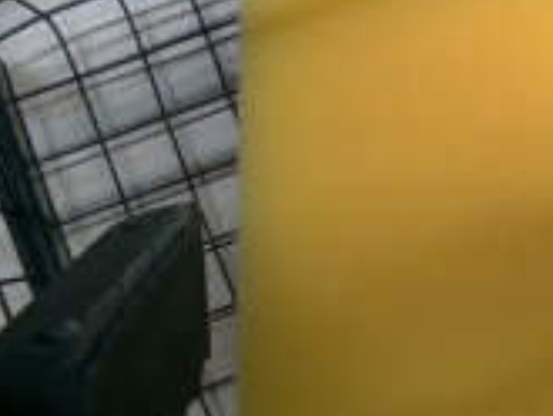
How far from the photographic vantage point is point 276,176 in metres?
0.111

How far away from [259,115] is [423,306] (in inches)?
1.50

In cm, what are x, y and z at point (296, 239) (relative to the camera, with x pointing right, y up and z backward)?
(0.3, -0.5, -11.0)

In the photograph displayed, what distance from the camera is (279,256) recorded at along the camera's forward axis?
0.111 metres

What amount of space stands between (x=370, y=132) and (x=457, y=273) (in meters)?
0.025

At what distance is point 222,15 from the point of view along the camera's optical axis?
0.492ft

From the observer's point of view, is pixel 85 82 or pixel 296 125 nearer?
pixel 296 125

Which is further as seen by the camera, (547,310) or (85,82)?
(85,82)

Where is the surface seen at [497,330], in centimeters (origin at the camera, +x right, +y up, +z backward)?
(3.3, -1.8, -10.5)

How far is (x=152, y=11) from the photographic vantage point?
0.499ft

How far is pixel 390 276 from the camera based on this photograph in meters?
0.108

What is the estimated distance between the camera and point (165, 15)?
15.2 centimetres

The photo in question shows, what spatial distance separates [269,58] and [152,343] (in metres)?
0.051

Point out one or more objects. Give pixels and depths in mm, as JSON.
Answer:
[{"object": "sponge", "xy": [467, 283], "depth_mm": 106}]

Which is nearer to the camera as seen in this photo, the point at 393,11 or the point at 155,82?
the point at 393,11

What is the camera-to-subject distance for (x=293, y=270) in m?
0.110

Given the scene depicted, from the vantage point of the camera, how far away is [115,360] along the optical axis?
72mm
